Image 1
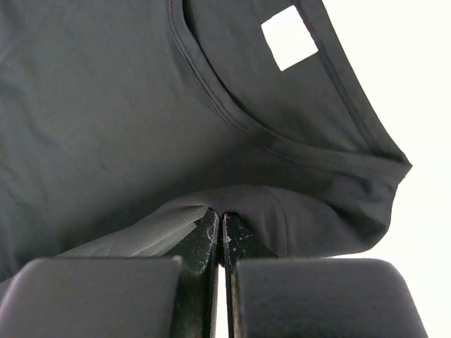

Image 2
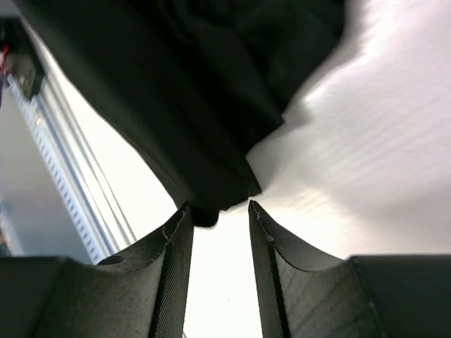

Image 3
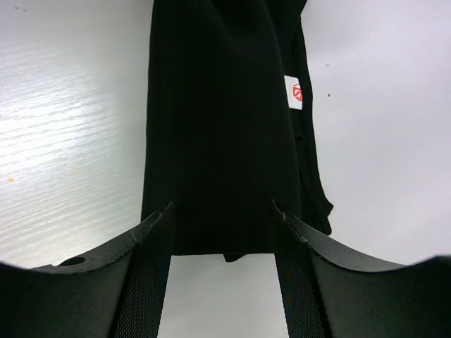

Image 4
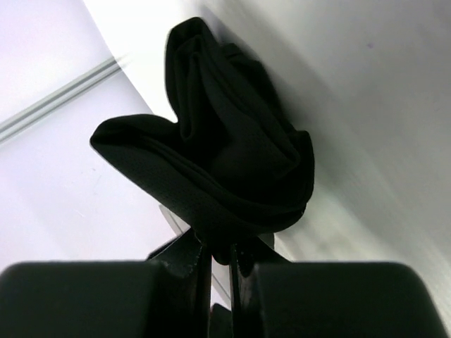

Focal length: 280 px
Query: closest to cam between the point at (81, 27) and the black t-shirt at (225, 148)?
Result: The black t-shirt at (225, 148) is nearer.
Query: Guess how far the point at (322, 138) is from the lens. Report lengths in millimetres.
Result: Roughly 100mm.
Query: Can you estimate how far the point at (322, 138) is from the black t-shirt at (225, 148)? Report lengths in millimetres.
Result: It comes to 36mm.
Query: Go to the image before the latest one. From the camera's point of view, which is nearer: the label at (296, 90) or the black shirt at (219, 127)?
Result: The closer one is the black shirt.
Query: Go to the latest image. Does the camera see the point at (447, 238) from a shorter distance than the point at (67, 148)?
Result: yes
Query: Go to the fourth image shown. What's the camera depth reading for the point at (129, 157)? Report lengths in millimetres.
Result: 96mm or so.
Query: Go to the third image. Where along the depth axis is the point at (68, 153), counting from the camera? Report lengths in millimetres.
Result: Roughly 179mm.
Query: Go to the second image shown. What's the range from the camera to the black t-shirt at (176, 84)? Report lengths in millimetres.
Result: Around 158mm.
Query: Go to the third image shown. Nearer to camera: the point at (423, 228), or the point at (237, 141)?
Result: The point at (237, 141), I think.
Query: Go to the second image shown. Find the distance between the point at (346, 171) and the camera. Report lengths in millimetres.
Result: The camera is 149mm from the point at (346, 171).
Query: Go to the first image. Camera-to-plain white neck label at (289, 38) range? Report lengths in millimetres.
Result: Maybe 165mm.
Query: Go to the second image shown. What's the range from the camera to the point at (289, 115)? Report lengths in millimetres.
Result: About 161mm.
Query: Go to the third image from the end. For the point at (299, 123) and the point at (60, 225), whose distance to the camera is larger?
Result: Probably the point at (60, 225).
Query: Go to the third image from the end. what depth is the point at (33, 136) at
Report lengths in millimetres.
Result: 411mm or so.
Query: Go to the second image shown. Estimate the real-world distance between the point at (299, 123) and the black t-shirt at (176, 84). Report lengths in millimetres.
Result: approx 74mm
